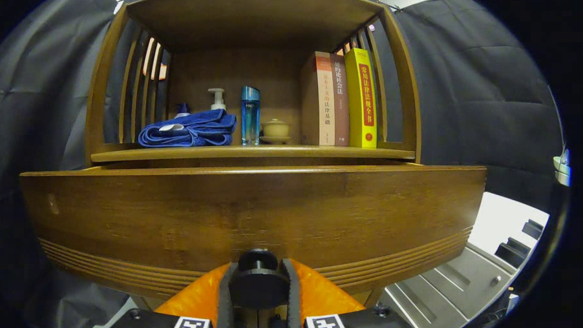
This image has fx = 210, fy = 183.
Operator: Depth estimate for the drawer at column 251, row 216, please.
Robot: 13.8 cm
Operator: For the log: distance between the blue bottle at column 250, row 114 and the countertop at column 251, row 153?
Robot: 33.1 cm
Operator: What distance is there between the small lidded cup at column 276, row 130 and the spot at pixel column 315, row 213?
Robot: 44.3 cm
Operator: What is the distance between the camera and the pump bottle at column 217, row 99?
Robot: 57.3 cm
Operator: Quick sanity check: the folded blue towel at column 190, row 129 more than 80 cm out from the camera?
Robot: No
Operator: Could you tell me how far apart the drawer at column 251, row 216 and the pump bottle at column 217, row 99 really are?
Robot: 54.2 cm
